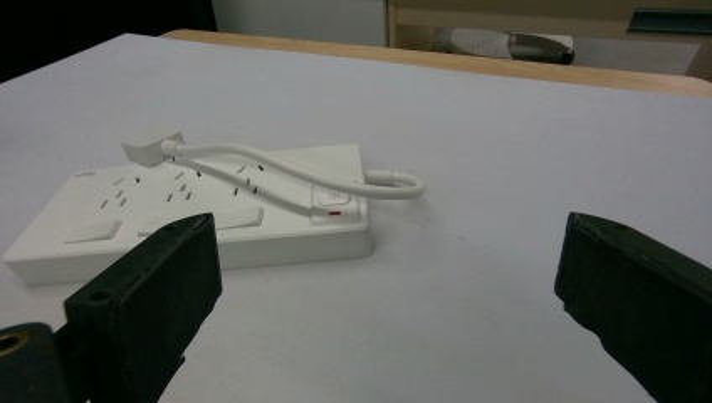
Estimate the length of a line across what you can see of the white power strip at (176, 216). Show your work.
True size ≈ 20.9 cm
Edge pixels: (26, 229), (364, 200)
Size in pixels = √((364 − 26)² + (229 − 200)²) = 339 px
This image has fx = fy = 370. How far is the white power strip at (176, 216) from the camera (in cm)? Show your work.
Depth = focal length × true size / size in pixels = 370 × 20.9 / 339 = 22.8 cm
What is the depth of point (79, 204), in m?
0.24
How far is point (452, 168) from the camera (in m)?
0.27
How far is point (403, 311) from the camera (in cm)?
18.8
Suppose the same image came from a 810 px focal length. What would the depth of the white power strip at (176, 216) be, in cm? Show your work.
Depth = focal length × true size / size in pixels = 810 × 20.9 / 339 = 49.9 cm
